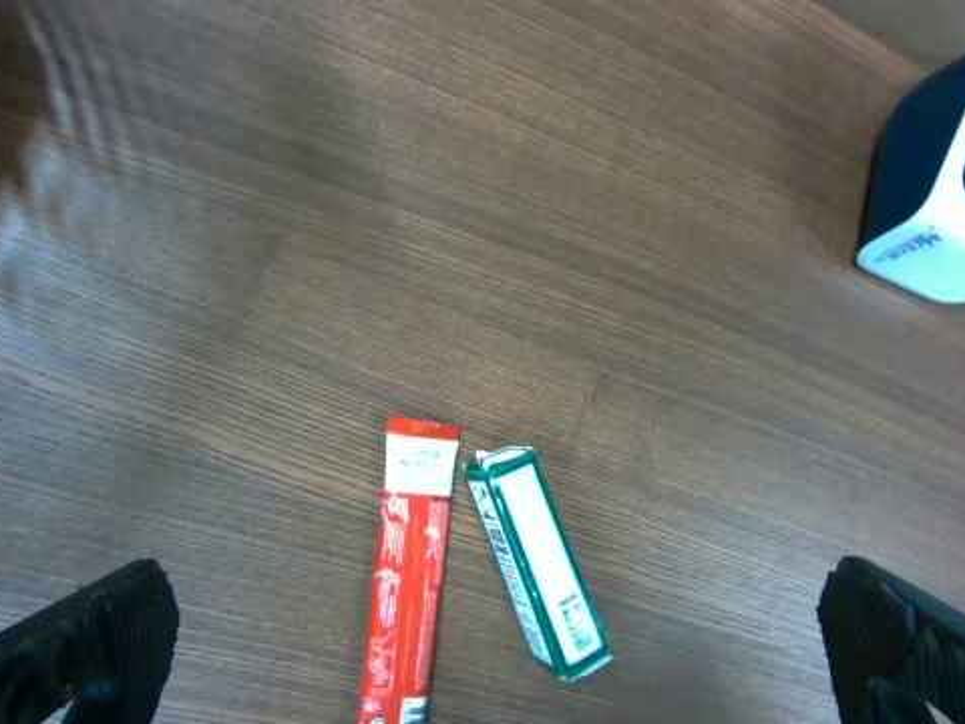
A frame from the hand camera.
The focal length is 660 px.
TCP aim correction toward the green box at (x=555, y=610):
2.3 cm right / 13.7 cm down
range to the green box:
26.8 cm
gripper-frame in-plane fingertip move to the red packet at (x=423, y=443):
3.4 cm left / 8.7 cm down
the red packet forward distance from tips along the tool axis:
17.3 cm
